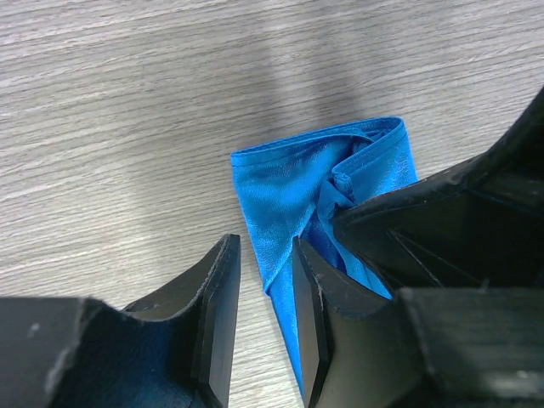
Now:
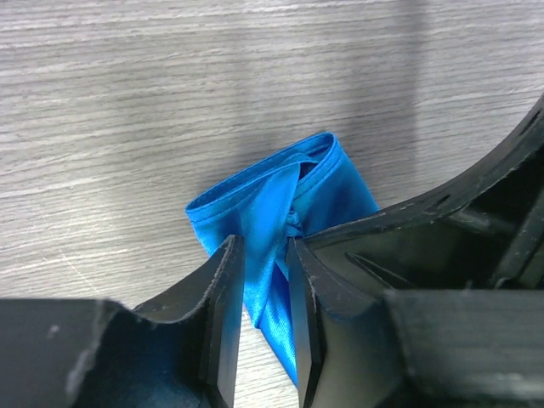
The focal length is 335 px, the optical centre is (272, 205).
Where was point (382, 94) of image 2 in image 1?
[326, 76]
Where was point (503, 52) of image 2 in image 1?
[456, 19]
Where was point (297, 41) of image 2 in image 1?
[231, 33]
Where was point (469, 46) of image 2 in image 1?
[416, 17]
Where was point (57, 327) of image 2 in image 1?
on the gripper
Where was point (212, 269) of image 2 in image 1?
on the gripper
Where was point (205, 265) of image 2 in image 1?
on the gripper
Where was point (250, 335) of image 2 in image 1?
hidden
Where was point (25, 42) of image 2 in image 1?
out of view
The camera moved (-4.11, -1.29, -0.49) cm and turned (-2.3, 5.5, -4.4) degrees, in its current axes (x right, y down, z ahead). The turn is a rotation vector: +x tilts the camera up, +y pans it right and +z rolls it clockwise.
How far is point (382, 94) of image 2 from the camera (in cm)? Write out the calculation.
In image 1: (326, 76)
Lens distortion: small
Without the rotation = (326, 76) rotated by (2.3, -5.5, 4.4) degrees = (304, 65)
Shift in x = 304 - 382 = -78 px
Pixels from centre = 304 - 272 = 32 px
Depth = (focal length × move right - pixels from centre × move ahead) / shift = (335 × (-4.11) - 32 × (-0.49)) / (-78) = (-1376.85 - (-15.68)) / (-78) = -1361.17 / (-78) = 17.5 cm
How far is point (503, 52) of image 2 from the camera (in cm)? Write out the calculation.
In image 1: (456, 19)
Lens distortion: small
Without the rotation = (456, 19) rotated by (2.3, -5.5, 4.4) degrees = (433, 24)
Shift in x = 433 - 503 = -70 px
Pixels from centre = 433 - 272 = 161 px
Depth = (focal length × move right - pixels from centre × move ahead) / shift = (335 × (-4.11) - 161 × (-0.49)) / (-70) = (-1376.85 - (-78.89)) / (-70) = -1297.96 / (-70) = 18.5 cm
